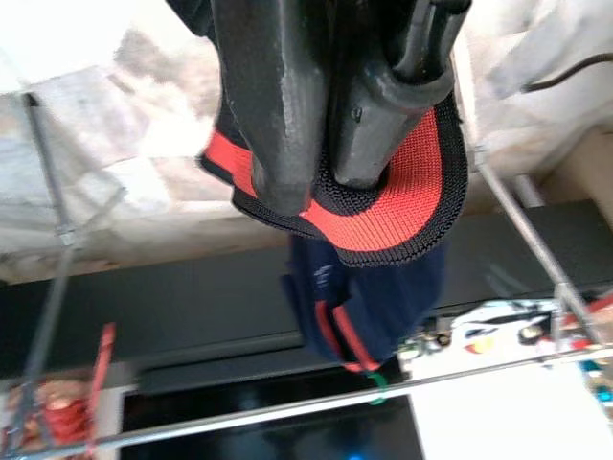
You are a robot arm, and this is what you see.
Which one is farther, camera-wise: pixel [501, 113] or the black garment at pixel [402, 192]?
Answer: Pixel [501, 113].
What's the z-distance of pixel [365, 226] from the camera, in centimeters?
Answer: 9.3 centimeters.
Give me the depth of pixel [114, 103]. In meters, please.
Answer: 0.998 meters.
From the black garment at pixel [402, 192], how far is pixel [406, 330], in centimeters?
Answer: 59.8 centimeters.
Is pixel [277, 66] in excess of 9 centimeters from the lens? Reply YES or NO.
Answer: NO.
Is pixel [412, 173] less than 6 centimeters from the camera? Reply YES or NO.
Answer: NO.
